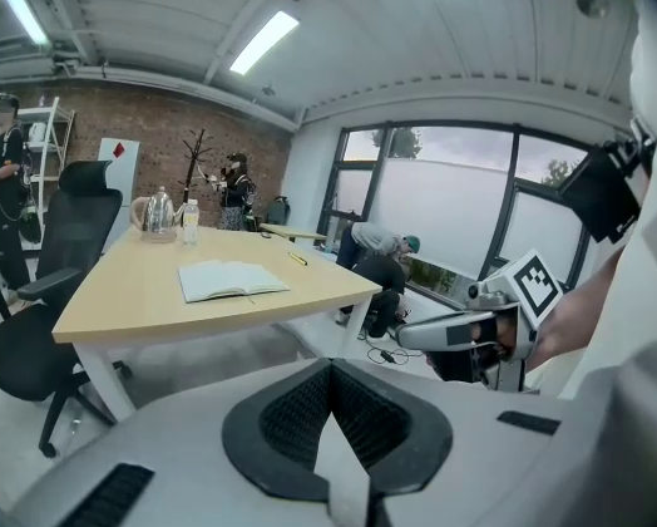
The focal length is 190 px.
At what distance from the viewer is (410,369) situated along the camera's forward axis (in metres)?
1.361

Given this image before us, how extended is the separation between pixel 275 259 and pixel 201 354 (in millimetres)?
862

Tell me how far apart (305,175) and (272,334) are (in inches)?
116.59

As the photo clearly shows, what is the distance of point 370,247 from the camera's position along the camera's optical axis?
7.059 feet

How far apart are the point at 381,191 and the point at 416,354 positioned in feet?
7.056

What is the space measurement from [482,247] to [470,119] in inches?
60.45

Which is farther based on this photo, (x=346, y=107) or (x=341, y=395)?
(x=346, y=107)

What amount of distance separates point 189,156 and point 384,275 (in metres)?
3.484

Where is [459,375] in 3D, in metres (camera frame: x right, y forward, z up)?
(0.163, 0.186, -0.138)

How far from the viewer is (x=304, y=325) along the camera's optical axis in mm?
1689

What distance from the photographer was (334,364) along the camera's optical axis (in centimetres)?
9.8

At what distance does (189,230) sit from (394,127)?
2.942 m

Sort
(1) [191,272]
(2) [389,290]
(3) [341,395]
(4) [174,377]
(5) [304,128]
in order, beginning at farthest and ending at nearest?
(5) [304,128]
(2) [389,290]
(4) [174,377]
(1) [191,272]
(3) [341,395]

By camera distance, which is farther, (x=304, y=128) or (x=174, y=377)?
(x=304, y=128)

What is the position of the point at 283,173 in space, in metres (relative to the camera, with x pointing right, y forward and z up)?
(-0.946, 3.792, 1.923)

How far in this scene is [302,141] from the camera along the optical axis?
343.6 cm

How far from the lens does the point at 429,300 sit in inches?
81.17

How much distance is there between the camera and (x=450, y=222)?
1.956 metres

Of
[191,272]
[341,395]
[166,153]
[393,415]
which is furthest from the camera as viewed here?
[166,153]

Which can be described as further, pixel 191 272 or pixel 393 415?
pixel 191 272

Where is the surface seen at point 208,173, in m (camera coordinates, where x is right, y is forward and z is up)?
(-2.082, 2.821, 1.581)

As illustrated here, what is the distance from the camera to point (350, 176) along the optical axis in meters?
3.110

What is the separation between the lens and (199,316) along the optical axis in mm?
341
